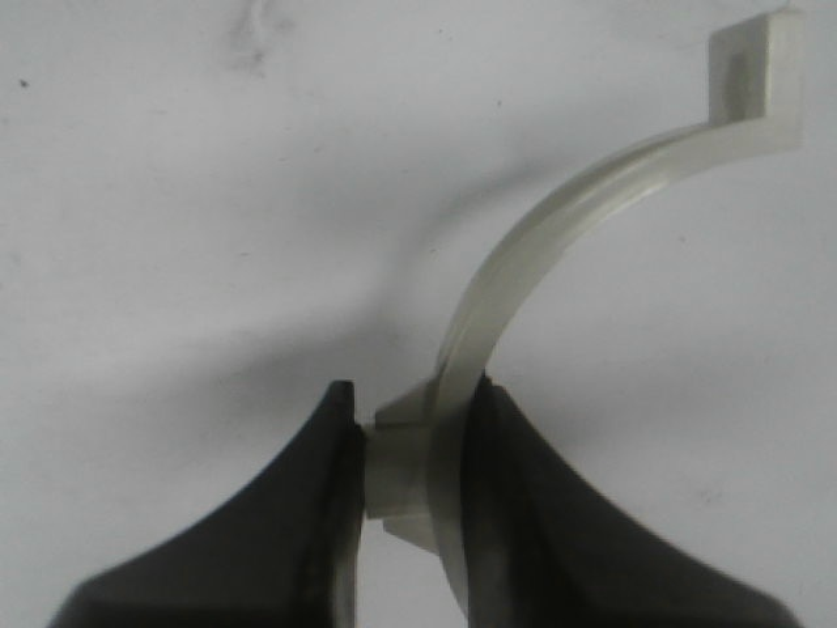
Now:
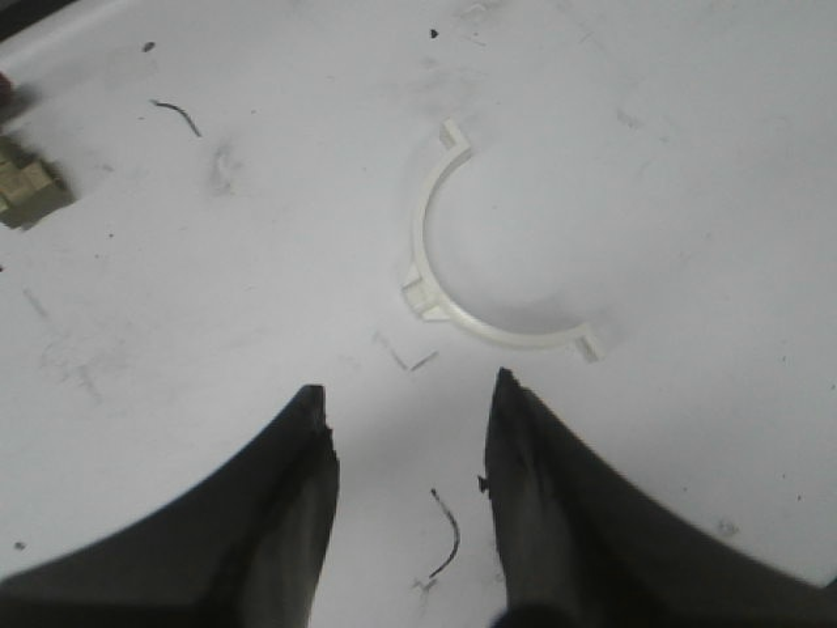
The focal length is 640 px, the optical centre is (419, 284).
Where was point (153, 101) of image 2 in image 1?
out of view
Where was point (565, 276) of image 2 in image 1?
[740, 384]
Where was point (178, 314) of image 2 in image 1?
[109, 262]
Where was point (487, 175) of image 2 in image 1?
[682, 185]
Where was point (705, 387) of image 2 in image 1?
out of view
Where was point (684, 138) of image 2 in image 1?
out of view
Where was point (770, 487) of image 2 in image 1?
out of view
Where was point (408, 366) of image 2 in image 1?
hidden
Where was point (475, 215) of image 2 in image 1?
[641, 244]
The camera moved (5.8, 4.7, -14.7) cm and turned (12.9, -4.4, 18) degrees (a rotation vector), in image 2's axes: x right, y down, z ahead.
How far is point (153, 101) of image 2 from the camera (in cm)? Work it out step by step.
Same point in image 1: out of view, so can't triangulate
Depth by eye ≈ 36.1 cm
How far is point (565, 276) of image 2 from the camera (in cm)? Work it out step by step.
Same point in image 1: (740, 384)
Lens distortion: small
Corrected for the turn = (740, 384) rotated by (-12.9, 4.4, -18) degrees = (861, 420)
Parallax in x = 861 - 565 = 296 px
Pixels from centre = 861 - 419 = 442 px
Depth = (focal length · move right - pixels from centre · move ahead) / parallax = (640 · 5.8 - 442 · (-14.7)) / 296 = (3712 - (-6497.4)) / 296 = 10209.4 / 296 = 34.5 cm
